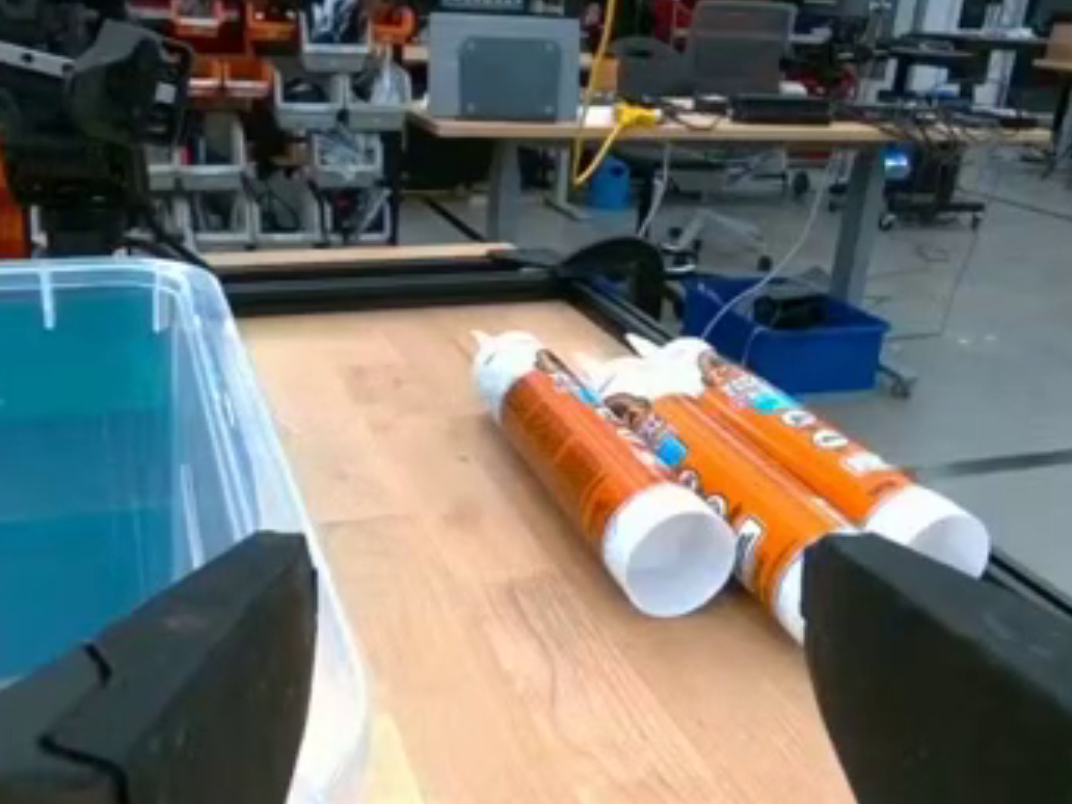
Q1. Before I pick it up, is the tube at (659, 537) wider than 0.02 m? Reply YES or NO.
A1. YES

